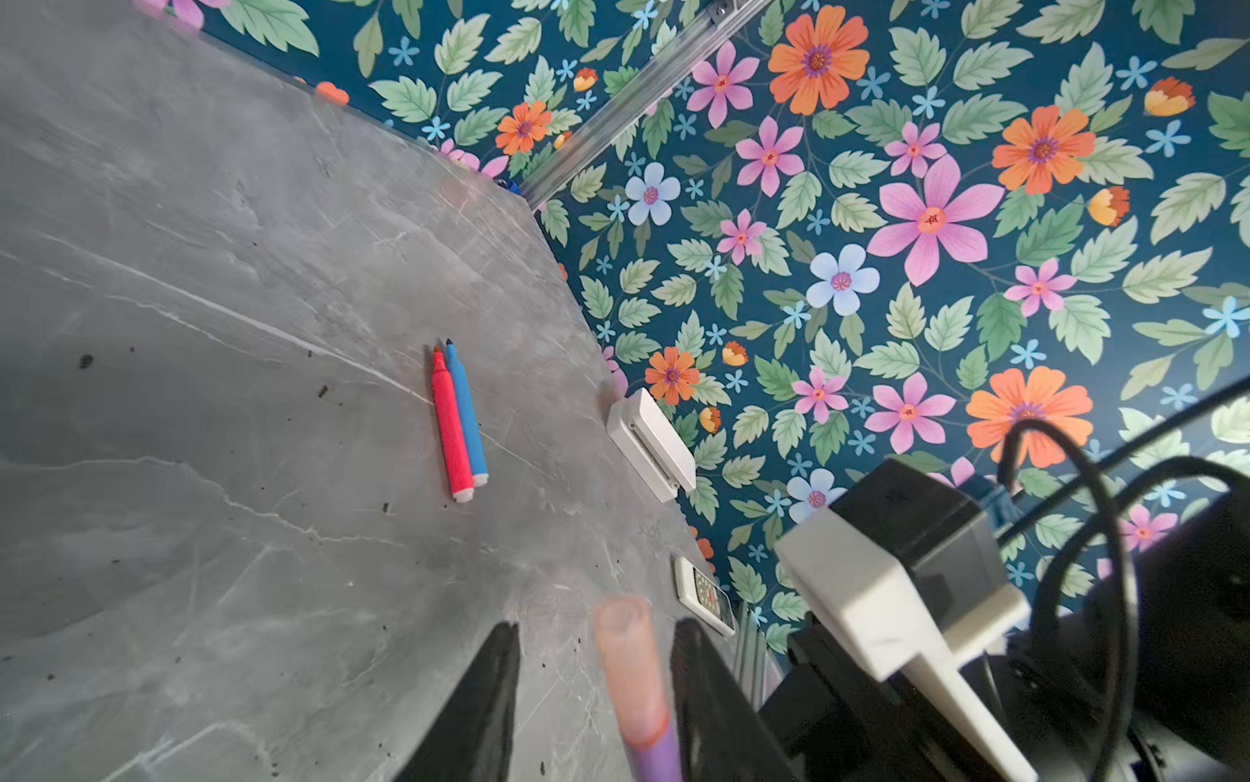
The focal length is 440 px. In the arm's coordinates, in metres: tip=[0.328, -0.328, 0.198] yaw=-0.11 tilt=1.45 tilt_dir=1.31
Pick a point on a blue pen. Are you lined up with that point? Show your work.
Blue pen: at (467, 412)
Where the gripper would land if it went straight down: below the image
Error right in the image ≈ 0.032 m
Error up in the image ≈ 0.225 m
Image right, in the arm's axes = (cos(yaw), sin(yaw)) = (cos(-0.11), sin(-0.11)) = (0.994, -0.110)
Image up, in the arm's axes = (-sin(yaw), cos(yaw)) = (0.110, 0.994)
Move = error right · image right + error up · image up = 0.032 · (0.994, -0.110) + 0.225 · (0.110, 0.994) = (0.057, 0.220) m
Goal = tip + move = (0.328, -0.328) + (0.057, 0.220) = (0.385, -0.108) m
Length of the move = √(0.057² + 0.220²) = 0.227 m
Lined up (within 0.02 m)? 0.227 ≥ 0.02, so no
